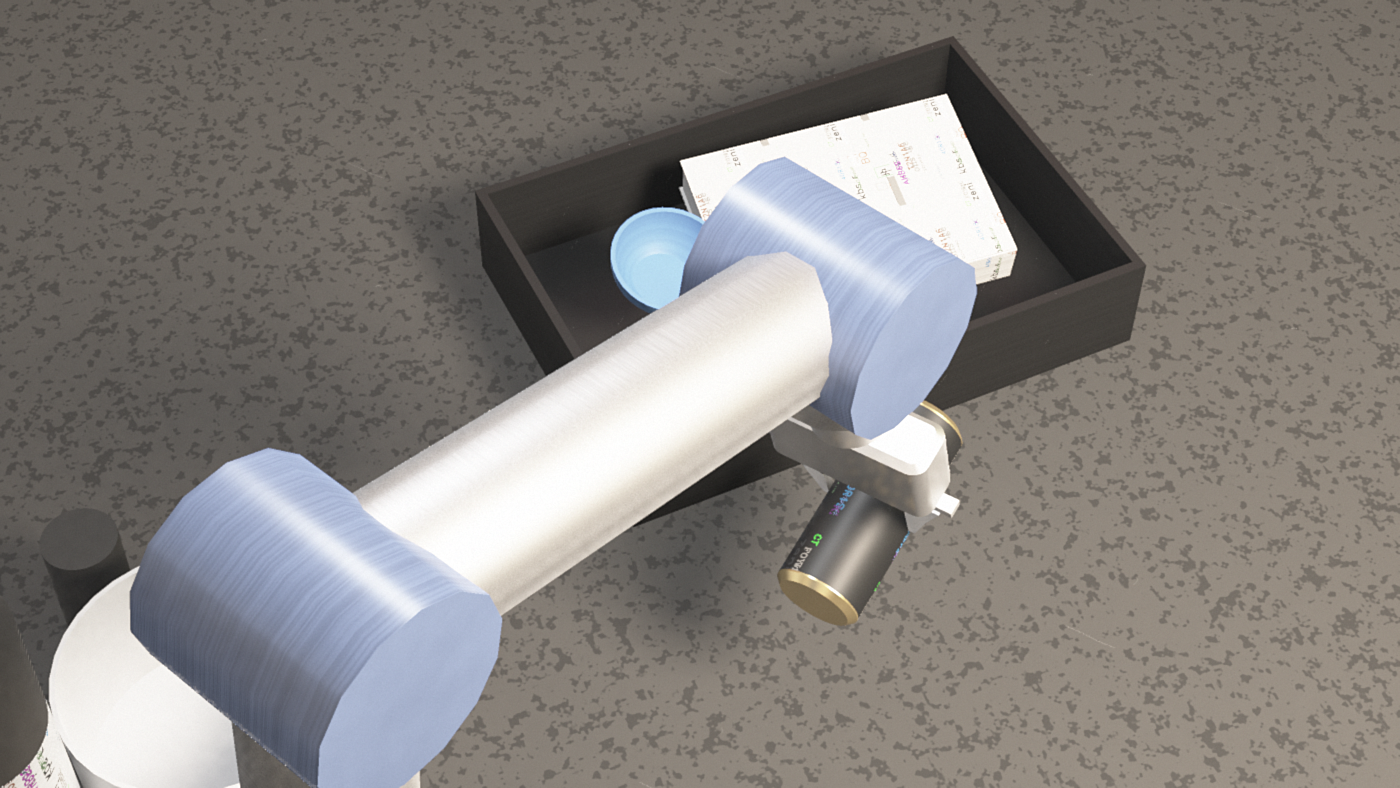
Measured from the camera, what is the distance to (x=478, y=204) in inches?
62.23

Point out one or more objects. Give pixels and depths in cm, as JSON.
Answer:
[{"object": "bowl", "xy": [653, 255], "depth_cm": 156.2}]

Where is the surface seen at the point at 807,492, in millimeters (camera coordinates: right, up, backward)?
(71, -65, -1501)

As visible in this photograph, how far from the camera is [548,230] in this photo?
5.343 ft

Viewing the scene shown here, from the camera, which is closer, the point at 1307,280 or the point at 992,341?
the point at 992,341

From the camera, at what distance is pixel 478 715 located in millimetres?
1388

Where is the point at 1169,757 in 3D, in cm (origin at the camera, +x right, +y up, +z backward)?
(28.2, -21.8, -137.0)

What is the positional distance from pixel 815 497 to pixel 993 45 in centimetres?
47.6

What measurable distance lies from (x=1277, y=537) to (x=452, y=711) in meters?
0.735

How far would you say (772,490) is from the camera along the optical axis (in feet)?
4.927

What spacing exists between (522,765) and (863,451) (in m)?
0.309

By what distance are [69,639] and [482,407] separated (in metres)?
0.345

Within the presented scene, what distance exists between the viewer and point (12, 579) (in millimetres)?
1453

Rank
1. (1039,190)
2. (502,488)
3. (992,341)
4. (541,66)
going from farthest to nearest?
(541,66) > (1039,190) > (992,341) > (502,488)

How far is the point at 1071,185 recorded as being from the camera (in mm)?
1583

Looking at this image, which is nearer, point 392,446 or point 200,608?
point 200,608

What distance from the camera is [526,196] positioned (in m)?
1.594

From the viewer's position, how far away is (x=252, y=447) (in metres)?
1.524
